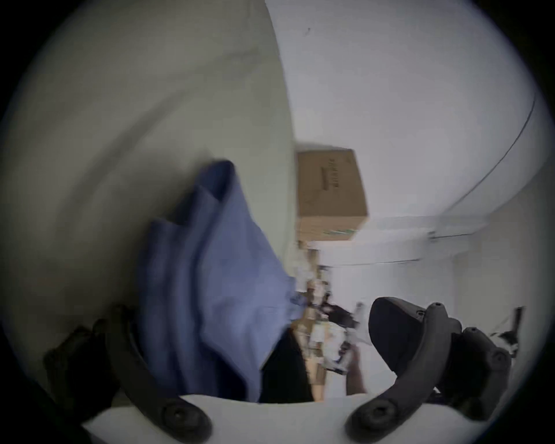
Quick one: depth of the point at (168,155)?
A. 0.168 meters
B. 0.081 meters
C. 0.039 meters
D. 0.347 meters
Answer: B.
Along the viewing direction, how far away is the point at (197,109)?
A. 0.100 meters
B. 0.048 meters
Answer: A.
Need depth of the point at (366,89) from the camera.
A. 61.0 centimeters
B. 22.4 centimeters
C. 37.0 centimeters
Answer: A.
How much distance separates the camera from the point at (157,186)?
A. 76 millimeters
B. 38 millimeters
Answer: A.
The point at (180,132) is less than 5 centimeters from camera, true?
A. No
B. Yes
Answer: A.
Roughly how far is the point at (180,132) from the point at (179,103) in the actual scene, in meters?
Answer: 0.022 meters
